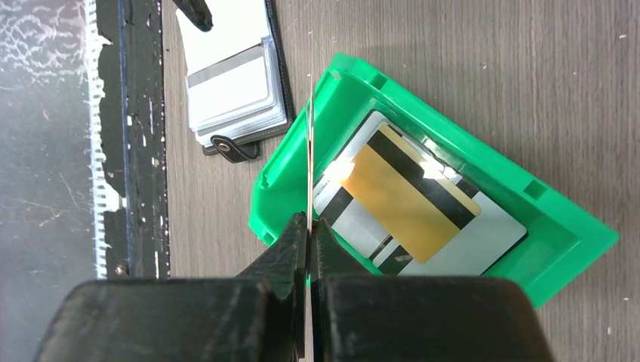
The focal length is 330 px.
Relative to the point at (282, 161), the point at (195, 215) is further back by 9.8 centimetres.
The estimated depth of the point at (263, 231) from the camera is 20.3 centimetres.
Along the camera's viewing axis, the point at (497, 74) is 21.3 centimetres out.
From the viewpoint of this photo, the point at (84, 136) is 40.4 centimetres away.
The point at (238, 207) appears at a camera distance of 31.0 centimetres.
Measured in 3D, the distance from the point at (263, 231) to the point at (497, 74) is 18.3 centimetres.
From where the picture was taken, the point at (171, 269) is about 35.4 centimetres away.
